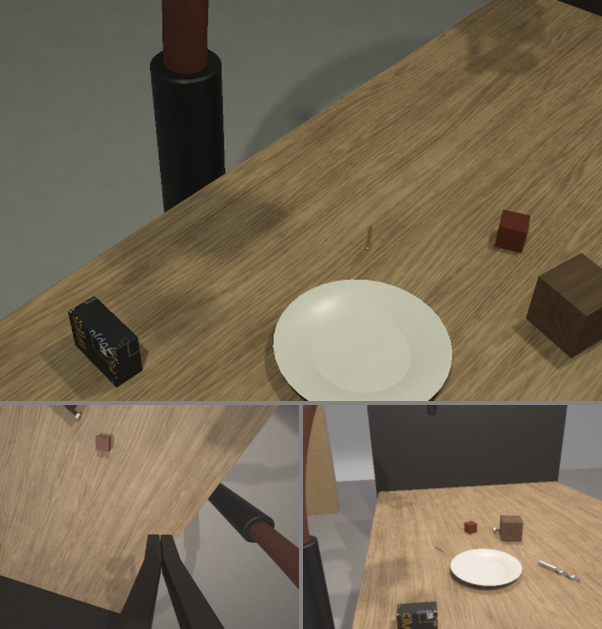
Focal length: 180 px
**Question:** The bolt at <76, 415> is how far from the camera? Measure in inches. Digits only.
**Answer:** 14.0

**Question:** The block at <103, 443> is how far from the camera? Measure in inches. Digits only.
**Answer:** 14.6

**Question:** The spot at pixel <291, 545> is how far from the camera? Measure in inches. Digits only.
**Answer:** 14.9

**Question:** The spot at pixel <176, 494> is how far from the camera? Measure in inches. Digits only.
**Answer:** 18.0

